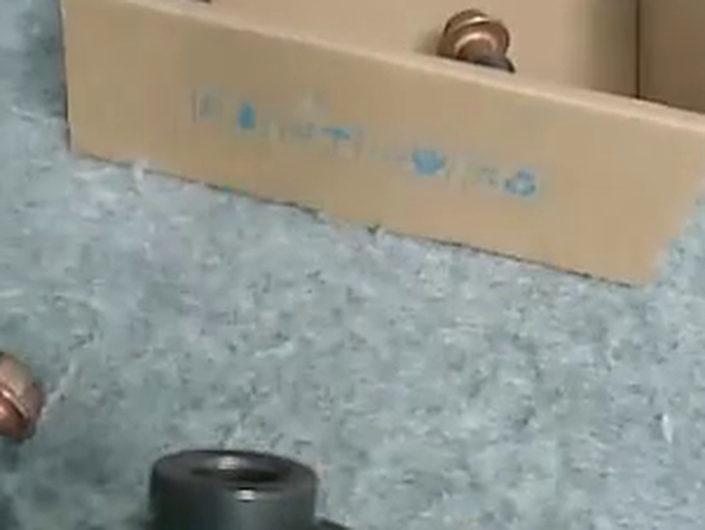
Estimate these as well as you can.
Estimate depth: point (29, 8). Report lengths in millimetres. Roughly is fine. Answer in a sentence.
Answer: Relative to the camera, point (29, 8) sits at a depth of 305 millimetres.
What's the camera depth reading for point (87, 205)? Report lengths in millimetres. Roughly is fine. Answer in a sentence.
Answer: The image puts point (87, 205) at a depth of 257 millimetres.
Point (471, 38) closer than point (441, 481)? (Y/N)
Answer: N
